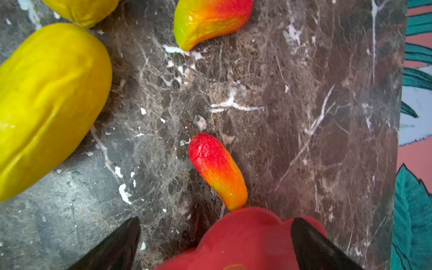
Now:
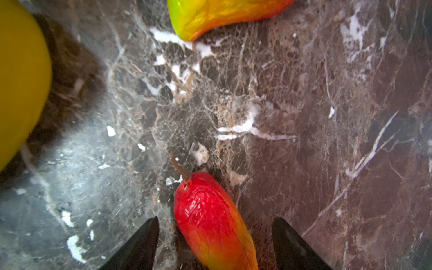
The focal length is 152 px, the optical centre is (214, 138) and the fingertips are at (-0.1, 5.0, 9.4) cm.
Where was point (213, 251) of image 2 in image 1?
[216, 174]
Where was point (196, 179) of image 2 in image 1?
[200, 134]
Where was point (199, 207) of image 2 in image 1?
[205, 147]
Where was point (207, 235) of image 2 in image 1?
[211, 164]
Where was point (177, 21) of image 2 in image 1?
[181, 40]
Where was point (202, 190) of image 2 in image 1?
[205, 138]
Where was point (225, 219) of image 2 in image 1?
[221, 154]
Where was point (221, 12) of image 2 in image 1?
[205, 32]
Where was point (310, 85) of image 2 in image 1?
[269, 72]
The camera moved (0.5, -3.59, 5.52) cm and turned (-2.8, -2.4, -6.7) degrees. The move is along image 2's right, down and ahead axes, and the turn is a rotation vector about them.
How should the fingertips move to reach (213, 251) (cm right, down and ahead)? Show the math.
Same point in image 1: (216, 174)
Lens distortion: small
With the camera's turn undone = (216, 174) rotated by (2.8, 2.4, 6.7) degrees = (219, 167)
Parallax in y = 167 − 251 = -84 px
Pixels from centre = 167 − 138 = 29 px
Depth = (focal length × move down − pixels from centre × move ahead) ÷ parallax = (152 × (-3.59) − 29 × 5.52) ÷ (-84) = (-545.68 − 160.08) ÷ (-84) = -705.76 ÷ (-84) = 8.4 cm
Right of the camera ≈ -0.1 cm
Down from the camera ≈ 5.8 cm
From the fingertips = (right, down, depth) − fingertips = (-0.1, 5.8, 8.4) − (-0.1, 5.0, 9.4) = (0.0, 0.8, -1.0) cm
Would the fingertips close on that exact spot? yes
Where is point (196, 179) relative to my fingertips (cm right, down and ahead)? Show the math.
Same point in image 1: (200, 134)
Lens distortion: small
With the camera's turn undone = (200, 134) rotated by (2.8, 2.4, 6.7) degrees = (207, 125)
Parallax in y = 125 − 179 = -54 px
Pixels from centre = 125 − 138 = -13 px
Depth = (focal length × move down − pixels from centre × move ahead) ÷ parallax = (152 × (-3.59) − (-13) × 5.52) ÷ (-54) = (-545.68 − (-71.76)) ÷ (-54) = -473.92 ÷ (-54) = 8.8 cm
Right of the camera ≈ -1.1 cm
Down from the camera ≈ 2.2 cm
From the fingertips = (right, down, depth) − fingertips = (-1.1, 2.2, 8.8) − (-0.1, 5.0, 9.4) = (-1.0, -2.8, -0.6) cm
Would the fingertips close on that exact spot? no
